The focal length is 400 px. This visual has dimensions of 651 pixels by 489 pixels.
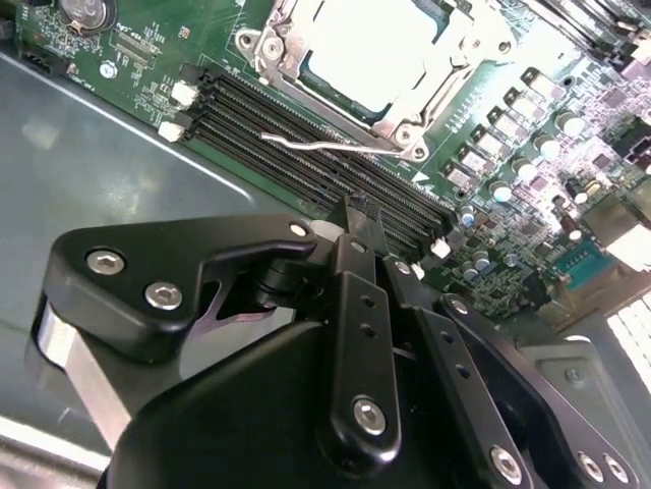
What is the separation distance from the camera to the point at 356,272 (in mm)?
109

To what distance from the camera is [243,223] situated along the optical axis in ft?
0.348

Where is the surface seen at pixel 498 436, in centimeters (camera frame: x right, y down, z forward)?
(3.1, 3.5, 7.2)

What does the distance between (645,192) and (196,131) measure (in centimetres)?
21.5

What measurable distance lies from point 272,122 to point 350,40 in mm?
53

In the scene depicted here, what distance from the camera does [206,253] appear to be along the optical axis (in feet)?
0.293

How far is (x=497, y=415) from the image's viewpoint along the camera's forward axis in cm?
7.7

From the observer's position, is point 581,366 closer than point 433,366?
No

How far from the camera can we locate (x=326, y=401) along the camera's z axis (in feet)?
0.217

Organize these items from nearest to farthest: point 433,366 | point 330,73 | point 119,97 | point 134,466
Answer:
point 134,466, point 433,366, point 330,73, point 119,97

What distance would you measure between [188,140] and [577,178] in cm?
18.9

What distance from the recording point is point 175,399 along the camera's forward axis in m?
0.061

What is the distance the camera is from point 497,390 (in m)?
0.101

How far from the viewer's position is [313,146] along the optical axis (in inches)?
7.70

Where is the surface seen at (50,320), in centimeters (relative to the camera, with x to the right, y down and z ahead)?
(-5.1, 1.5, 7.4)

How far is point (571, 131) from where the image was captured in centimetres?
17.3

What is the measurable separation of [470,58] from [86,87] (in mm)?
180

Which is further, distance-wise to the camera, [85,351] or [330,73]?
[330,73]

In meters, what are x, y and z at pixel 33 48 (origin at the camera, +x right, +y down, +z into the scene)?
(-0.135, -0.089, 0.184)

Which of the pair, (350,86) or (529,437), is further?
(350,86)

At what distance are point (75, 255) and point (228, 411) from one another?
0.040m

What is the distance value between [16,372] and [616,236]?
0.752ft

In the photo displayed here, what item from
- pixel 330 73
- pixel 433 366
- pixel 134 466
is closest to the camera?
pixel 134 466
